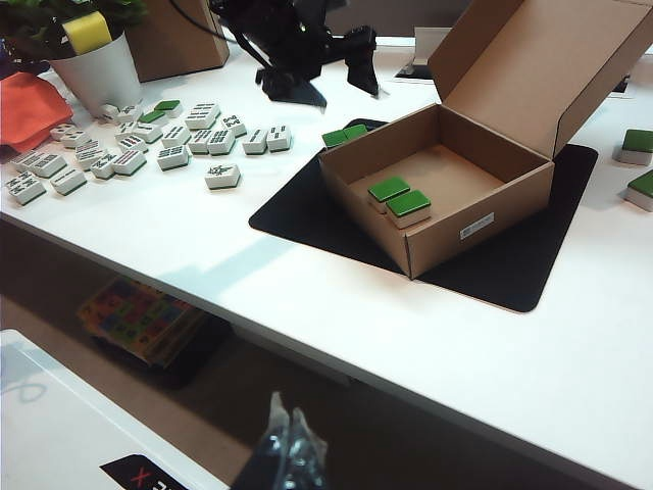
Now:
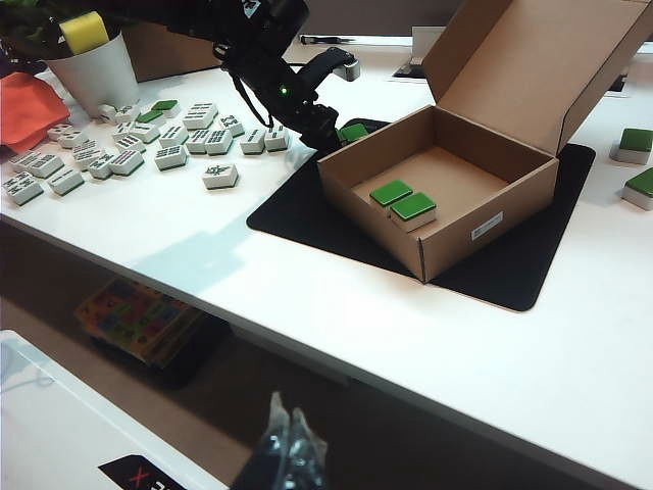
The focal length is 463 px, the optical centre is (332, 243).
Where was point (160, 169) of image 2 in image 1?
[162, 169]
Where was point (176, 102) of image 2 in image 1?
[178, 102]
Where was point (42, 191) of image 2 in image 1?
[44, 191]
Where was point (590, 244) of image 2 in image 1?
[591, 245]
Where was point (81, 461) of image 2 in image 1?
[83, 461]
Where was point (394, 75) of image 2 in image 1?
[396, 75]
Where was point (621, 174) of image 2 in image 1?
[624, 175]
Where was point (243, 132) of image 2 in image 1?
[245, 132]
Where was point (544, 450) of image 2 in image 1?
[544, 451]
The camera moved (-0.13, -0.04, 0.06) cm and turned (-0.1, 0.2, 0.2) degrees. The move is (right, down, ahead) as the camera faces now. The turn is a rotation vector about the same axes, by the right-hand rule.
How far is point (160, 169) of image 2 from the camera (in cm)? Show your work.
In image 1: (162, 169)
Lens distortion: small
Without the rotation = (162, 169) rotated by (0.1, -0.2, -0.2) degrees = (160, 169)
Disparity in x = 160 - 160 = 0 px, too small to triangulate
Depth ~ 75.9 cm
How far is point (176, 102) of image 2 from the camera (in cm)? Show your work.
In image 1: (178, 102)
Lens distortion: small
Without the rotation = (178, 102) rotated by (0.1, -0.2, -0.2) degrees = (176, 101)
Disparity in y = 101 - 102 = -1 px, too small to triangulate
Depth ~ 91.3 cm
